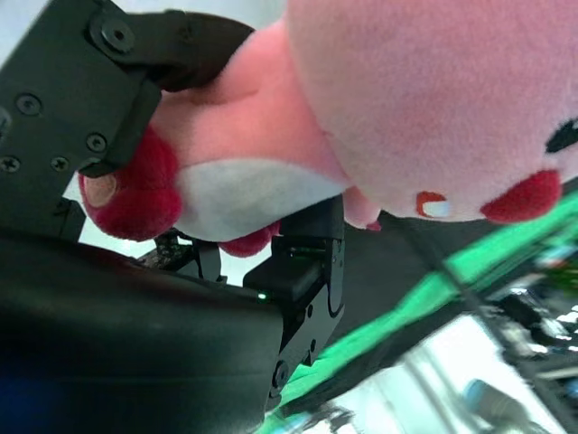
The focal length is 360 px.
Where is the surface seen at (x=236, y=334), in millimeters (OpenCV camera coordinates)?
(-11, 24, 74)

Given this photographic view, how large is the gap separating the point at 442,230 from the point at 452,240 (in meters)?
0.03

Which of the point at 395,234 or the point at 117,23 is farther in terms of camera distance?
the point at 395,234

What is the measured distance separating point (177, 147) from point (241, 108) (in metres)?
0.02

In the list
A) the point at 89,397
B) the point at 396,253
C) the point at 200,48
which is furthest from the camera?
the point at 396,253

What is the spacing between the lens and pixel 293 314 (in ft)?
0.35

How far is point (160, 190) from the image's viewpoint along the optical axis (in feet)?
0.28

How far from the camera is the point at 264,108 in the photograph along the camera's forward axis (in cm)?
8.3

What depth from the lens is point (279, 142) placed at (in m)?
0.08

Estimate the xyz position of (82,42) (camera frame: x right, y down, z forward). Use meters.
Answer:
(-0.038, -0.032, 0.065)

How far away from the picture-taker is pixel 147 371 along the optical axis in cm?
6.0

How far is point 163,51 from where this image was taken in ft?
0.24

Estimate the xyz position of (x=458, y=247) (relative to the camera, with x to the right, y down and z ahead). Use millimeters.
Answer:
(344, 57, 731)

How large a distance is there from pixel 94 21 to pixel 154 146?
27 millimetres

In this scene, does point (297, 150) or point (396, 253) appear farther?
point (396, 253)

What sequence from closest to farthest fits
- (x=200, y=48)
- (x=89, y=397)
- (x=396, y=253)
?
(x=89, y=397) → (x=200, y=48) → (x=396, y=253)

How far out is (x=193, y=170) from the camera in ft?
0.29

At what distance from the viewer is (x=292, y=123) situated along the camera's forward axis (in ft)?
0.27

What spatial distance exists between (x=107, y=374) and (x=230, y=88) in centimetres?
6.6

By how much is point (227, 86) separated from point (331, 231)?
0.06 m

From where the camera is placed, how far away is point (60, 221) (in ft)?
0.22

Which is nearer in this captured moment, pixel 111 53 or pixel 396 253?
pixel 111 53
